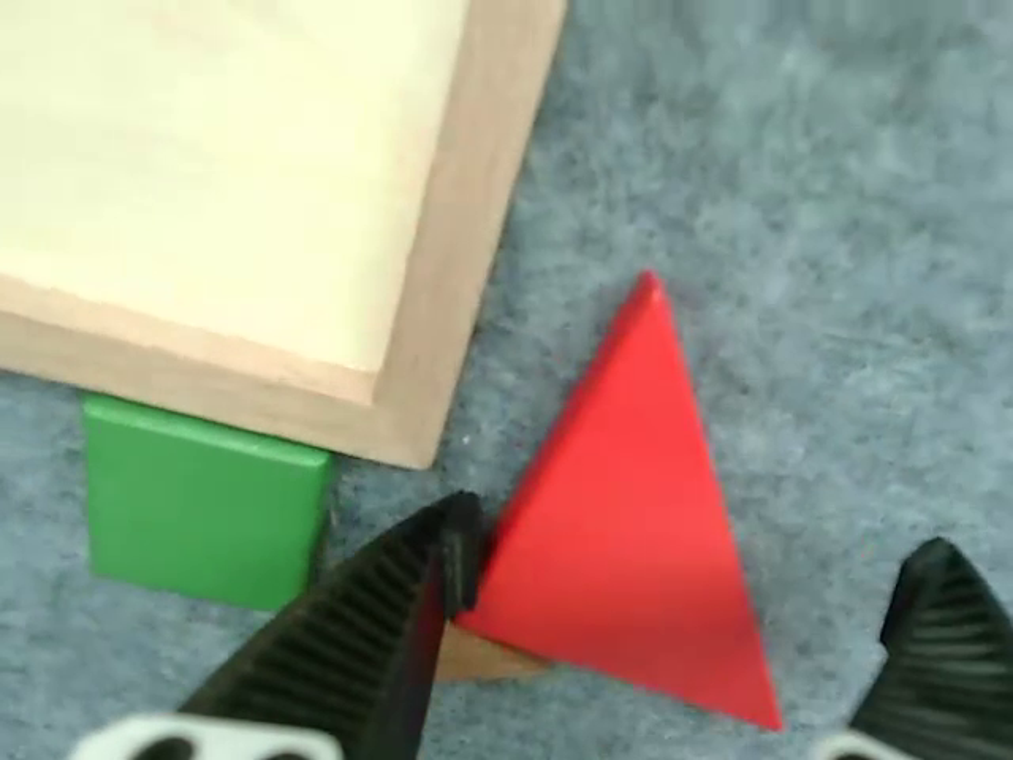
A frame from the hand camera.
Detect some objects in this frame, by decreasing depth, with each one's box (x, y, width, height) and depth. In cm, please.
- red triangular block: [459, 274, 321, 456]; 11.5 cm
- green block: [84, 394, 247, 216]; 11.1 cm
- wooden tray: [0, 0, 565, 467]; 9.6 cm

